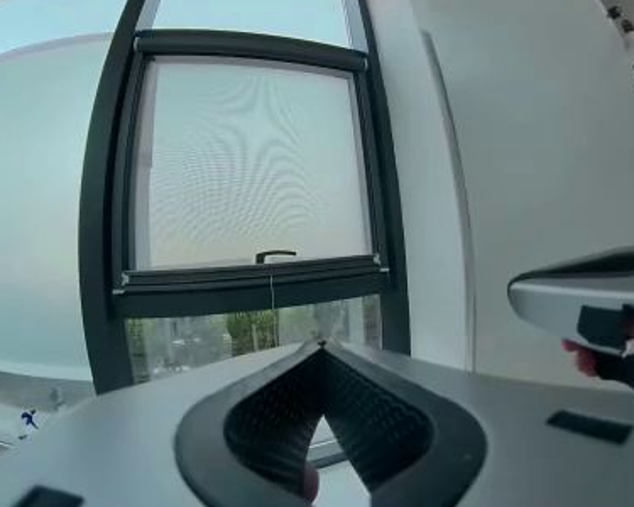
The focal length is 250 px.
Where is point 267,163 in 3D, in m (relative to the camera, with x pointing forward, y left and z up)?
(0.805, 0.165, 0.300)

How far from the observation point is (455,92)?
0.526 meters

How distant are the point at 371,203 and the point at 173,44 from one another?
856 millimetres

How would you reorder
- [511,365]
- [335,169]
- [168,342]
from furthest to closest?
[335,169]
[168,342]
[511,365]

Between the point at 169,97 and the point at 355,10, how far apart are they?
35.11 inches

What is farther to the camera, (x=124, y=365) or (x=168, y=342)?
(x=168, y=342)

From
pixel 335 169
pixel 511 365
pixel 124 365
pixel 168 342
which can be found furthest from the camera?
pixel 335 169

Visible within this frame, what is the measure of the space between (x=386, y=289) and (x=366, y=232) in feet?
0.698

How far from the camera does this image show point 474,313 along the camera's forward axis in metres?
0.580

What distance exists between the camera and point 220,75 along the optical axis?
2.451 ft

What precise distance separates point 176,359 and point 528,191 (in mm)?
1035

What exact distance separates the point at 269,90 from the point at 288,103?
0.086 m

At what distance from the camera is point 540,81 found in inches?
12.63

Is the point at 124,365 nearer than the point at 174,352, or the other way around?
the point at 124,365

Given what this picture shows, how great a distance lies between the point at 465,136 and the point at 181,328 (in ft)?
3.197

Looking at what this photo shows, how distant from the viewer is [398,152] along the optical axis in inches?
31.96

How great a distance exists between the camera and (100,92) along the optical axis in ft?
1.720

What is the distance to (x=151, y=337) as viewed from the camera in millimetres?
718

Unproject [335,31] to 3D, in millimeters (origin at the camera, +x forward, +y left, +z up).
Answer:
(893, -84, 992)

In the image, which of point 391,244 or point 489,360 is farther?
point 391,244

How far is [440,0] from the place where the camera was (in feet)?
1.555

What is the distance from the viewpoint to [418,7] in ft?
1.910

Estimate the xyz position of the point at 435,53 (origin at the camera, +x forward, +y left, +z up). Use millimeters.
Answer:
(584, -358, 591)
